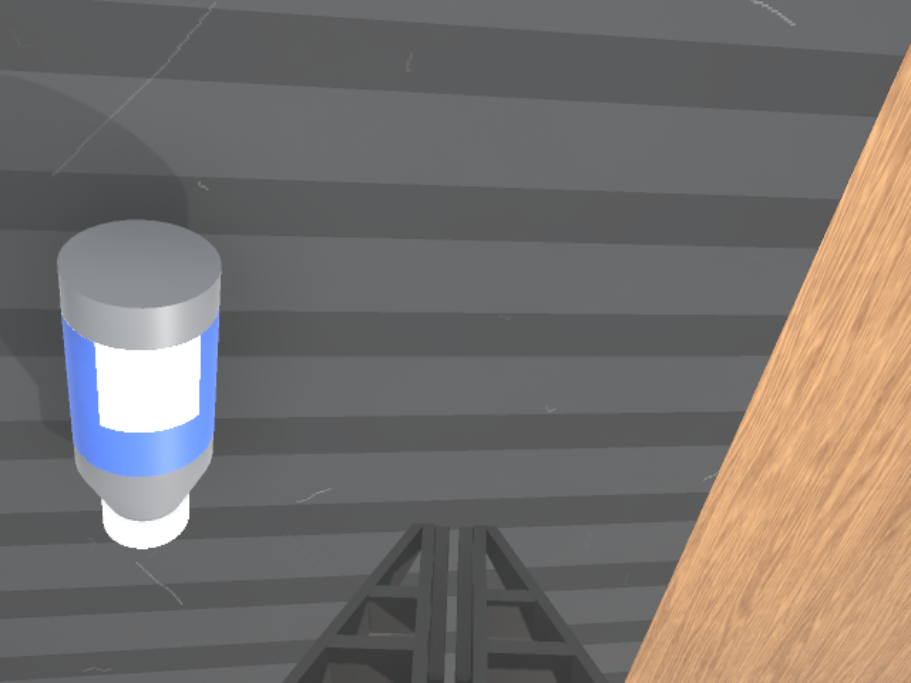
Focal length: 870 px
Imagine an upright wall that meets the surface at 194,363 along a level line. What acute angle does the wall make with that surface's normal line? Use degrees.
~48°
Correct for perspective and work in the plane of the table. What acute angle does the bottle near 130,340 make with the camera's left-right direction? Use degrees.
~78°
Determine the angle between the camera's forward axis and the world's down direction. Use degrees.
~40°
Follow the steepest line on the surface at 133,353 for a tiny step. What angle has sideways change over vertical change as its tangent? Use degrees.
~88°
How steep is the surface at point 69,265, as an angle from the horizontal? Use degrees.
~90°
